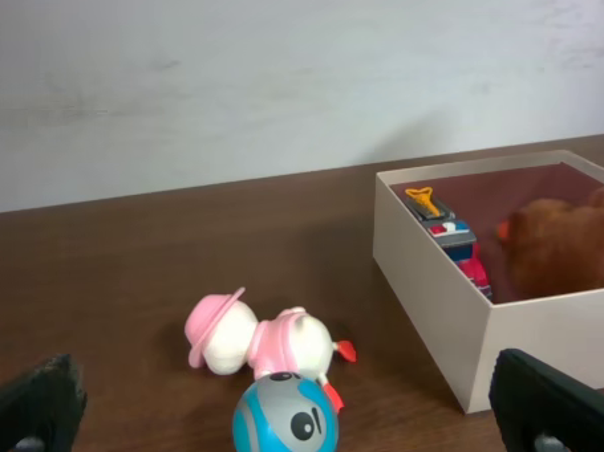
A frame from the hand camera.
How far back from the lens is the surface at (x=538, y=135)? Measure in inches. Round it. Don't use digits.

Twenty-eight inches

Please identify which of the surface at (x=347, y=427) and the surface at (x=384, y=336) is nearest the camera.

The surface at (x=347, y=427)

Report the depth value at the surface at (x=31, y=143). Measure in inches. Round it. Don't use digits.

Twenty-two inches

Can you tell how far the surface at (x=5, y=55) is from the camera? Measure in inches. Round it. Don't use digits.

Twenty inches

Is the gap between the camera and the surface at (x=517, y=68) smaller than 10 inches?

No

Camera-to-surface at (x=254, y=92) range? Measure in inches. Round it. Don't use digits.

Twenty-three inches

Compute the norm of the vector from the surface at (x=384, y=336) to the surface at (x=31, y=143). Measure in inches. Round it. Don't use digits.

Twenty inches

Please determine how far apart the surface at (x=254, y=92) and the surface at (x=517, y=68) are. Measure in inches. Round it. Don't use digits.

Fifteen inches

